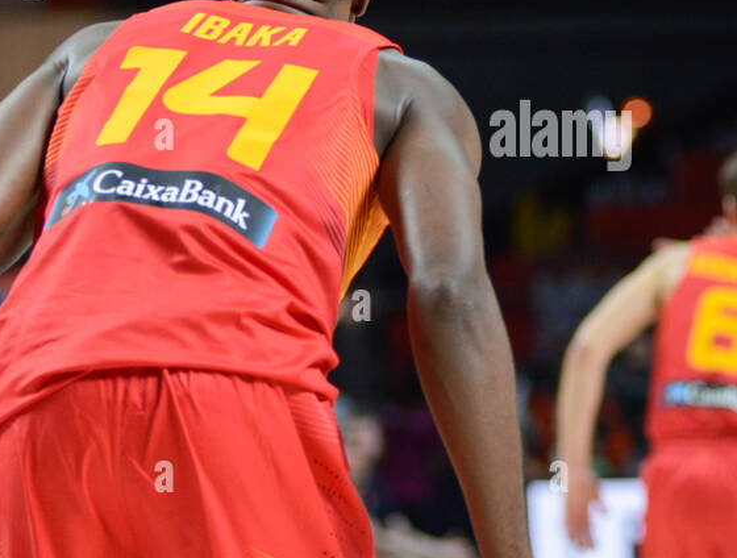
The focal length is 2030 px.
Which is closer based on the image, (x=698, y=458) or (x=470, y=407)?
(x=470, y=407)

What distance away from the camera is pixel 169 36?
3088mm

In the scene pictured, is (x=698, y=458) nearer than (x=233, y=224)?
No

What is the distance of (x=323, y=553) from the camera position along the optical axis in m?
2.82

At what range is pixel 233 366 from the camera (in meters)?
2.79

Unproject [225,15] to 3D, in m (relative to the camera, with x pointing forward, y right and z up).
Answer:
(3.12, -0.22, 0.40)

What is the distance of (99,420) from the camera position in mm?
2774

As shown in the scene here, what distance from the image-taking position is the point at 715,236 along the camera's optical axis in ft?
21.3

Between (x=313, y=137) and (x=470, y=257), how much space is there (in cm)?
29

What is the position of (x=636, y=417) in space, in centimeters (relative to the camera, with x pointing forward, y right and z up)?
(1182, 156, -81)

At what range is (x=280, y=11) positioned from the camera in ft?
10.4

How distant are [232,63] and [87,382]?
0.54 metres

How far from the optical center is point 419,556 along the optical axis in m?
9.72

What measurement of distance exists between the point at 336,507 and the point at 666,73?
44.6 feet

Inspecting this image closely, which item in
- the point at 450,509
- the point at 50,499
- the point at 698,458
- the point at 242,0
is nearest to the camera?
the point at 50,499

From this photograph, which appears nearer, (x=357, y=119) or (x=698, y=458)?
(x=357, y=119)

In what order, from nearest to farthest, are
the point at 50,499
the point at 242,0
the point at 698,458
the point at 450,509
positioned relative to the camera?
the point at 50,499
the point at 242,0
the point at 698,458
the point at 450,509

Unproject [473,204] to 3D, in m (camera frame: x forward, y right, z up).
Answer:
(2.94, 0.15, 0.11)

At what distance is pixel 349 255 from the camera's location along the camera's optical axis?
3184 millimetres

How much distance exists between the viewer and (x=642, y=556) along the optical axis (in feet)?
21.2

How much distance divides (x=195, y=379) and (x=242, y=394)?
0.07 meters

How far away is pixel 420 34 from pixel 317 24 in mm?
12299

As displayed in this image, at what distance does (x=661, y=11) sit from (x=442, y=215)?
41.8 ft
